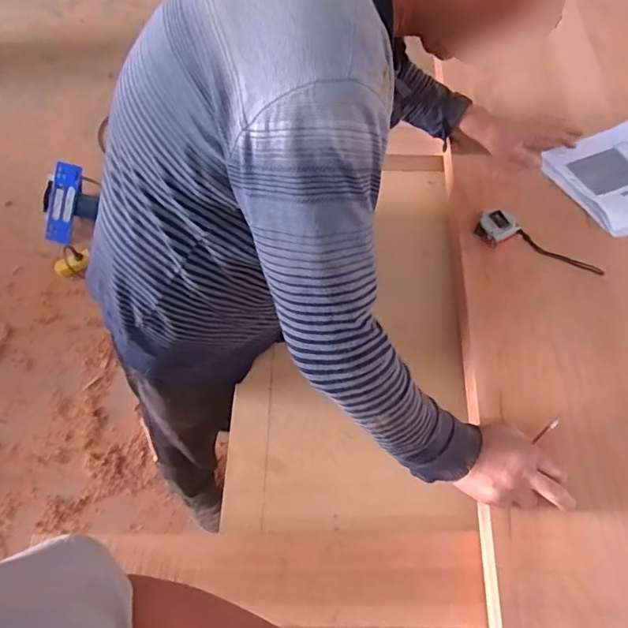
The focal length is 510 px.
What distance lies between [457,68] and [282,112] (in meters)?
0.83

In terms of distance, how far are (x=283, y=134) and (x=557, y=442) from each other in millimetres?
540

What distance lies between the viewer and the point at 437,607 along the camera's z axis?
0.65 meters

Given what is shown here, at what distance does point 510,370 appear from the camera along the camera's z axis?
2.439ft

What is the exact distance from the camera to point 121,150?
578 millimetres

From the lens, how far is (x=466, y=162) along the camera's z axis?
95.8 centimetres

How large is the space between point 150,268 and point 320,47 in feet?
1.17

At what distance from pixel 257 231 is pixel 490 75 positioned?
2.804ft

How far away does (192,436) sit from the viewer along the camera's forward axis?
964mm

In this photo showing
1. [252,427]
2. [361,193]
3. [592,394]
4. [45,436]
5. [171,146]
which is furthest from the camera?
[45,436]

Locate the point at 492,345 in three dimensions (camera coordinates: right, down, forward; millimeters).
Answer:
(267, 48, 763)

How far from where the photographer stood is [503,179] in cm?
92.2

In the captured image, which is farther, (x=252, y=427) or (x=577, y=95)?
(x=577, y=95)

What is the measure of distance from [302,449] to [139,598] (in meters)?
0.46

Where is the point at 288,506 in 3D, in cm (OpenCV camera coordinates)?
(-3.8, 28.6, 75.9)

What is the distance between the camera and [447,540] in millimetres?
690

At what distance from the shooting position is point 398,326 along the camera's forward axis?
0.94 meters

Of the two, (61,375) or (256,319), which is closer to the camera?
(256,319)

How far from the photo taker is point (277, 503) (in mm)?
762

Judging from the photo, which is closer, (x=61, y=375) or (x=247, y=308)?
(x=247, y=308)

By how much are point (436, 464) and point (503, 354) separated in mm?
221

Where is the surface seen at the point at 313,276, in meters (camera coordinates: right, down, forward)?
(0.000, -0.036, 0.487)

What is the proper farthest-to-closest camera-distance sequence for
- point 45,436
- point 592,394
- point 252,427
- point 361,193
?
point 45,436
point 252,427
point 592,394
point 361,193
